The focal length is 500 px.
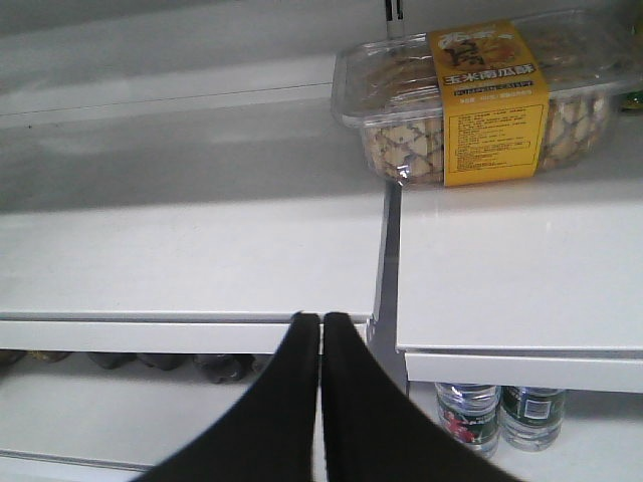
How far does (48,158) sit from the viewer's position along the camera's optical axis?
2.062 ft

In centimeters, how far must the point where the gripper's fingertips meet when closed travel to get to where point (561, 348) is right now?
22.3

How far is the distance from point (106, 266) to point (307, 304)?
196 millimetres

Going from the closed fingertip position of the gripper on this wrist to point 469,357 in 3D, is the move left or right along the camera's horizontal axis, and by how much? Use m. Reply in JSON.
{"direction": "right", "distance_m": 0.089}

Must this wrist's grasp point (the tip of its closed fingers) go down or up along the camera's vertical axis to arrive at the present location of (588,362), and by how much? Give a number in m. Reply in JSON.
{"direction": "down", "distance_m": 0.047}

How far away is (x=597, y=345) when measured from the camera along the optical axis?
0.286 meters

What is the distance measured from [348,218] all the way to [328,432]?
1.071 feet

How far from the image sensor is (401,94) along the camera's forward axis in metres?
0.379

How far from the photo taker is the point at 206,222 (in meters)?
0.454

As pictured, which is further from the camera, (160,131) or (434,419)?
(160,131)

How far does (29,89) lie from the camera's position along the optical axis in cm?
70.3

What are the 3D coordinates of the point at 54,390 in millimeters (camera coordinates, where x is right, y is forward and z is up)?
(-376, 695, -227)

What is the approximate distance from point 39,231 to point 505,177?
44.7cm

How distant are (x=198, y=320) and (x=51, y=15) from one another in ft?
1.562

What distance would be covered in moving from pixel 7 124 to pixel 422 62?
2.108 ft

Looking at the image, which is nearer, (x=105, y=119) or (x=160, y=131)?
(x=160, y=131)

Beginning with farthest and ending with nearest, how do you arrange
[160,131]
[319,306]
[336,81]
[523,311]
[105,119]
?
[105,119] → [160,131] → [336,81] → [319,306] → [523,311]

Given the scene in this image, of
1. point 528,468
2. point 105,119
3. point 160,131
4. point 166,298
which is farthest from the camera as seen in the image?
point 105,119

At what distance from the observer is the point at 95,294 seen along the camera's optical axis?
0.408m

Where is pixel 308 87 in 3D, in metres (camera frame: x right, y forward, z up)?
(-0.018, 0.603, 0.171)

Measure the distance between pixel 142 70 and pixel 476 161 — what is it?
1.503 ft

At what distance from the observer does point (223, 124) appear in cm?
59.9

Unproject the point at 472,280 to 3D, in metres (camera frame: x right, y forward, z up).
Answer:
(0.102, 0.340, -0.036)

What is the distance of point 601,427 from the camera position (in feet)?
1.707

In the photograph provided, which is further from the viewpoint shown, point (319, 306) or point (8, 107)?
point (8, 107)

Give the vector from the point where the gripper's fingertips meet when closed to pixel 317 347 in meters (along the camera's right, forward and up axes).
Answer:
(-0.001, -0.024, 0.006)

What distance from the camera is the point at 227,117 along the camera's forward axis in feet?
1.997
